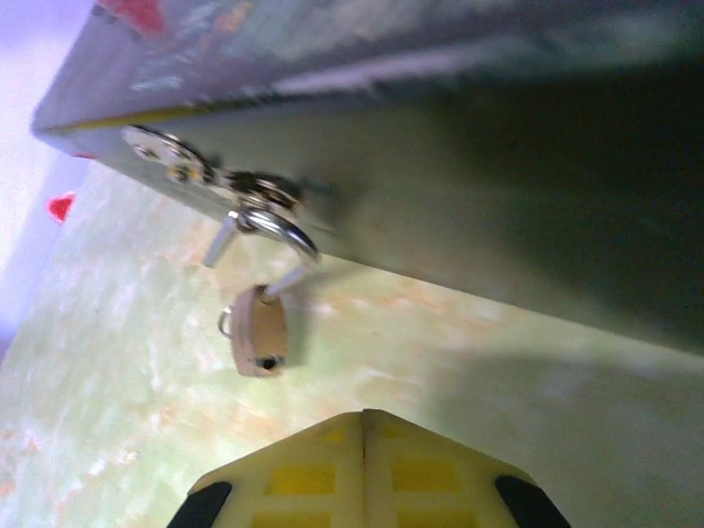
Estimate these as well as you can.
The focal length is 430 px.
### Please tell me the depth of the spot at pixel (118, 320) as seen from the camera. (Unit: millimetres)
Approx. 258 mm.

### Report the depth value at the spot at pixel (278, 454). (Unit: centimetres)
Approx. 7.2 cm.

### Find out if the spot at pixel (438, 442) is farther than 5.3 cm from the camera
Yes.

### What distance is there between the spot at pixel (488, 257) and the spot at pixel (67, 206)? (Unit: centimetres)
Approx. 56.0 cm.

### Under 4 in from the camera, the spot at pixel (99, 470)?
No.

